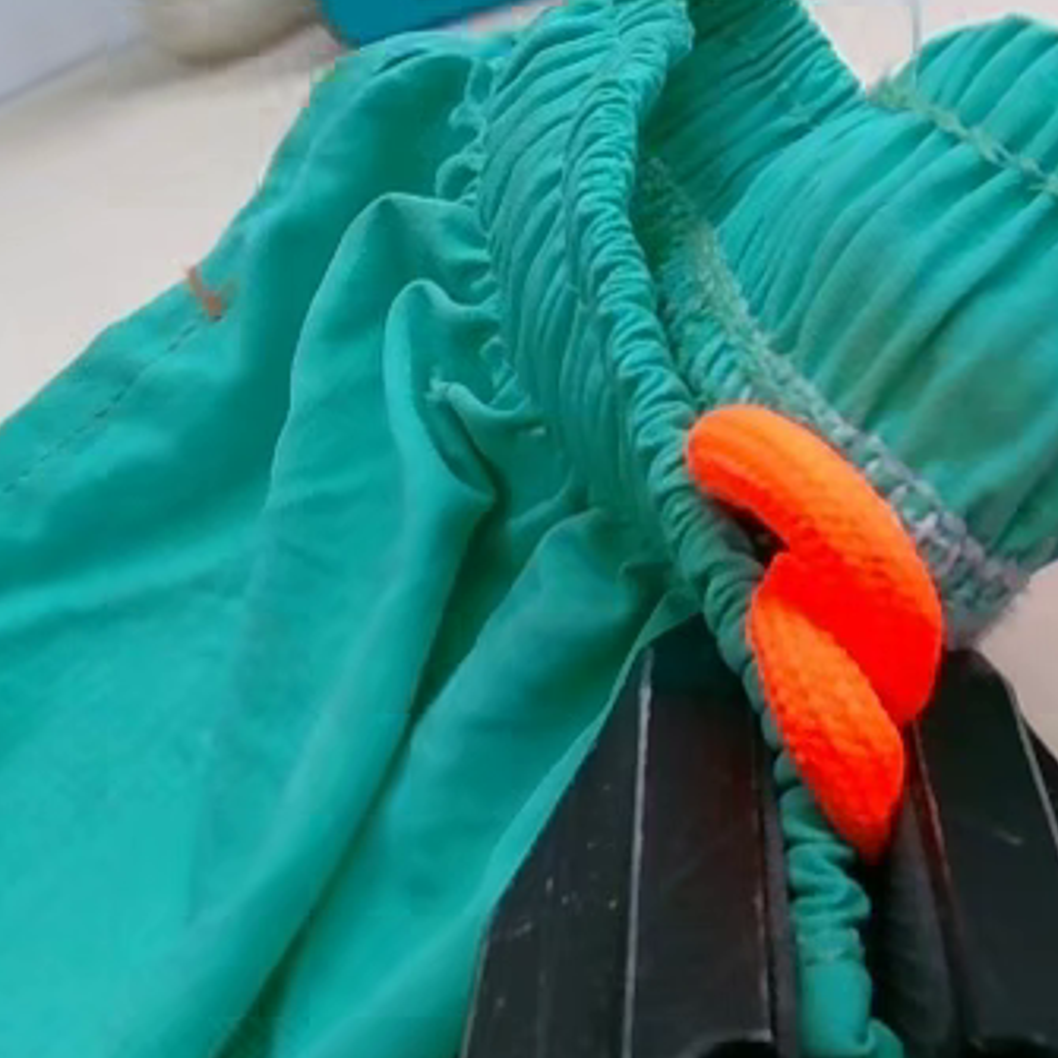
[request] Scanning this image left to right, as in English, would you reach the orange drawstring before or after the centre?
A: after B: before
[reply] A: after
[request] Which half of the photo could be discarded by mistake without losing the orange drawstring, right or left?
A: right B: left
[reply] B: left
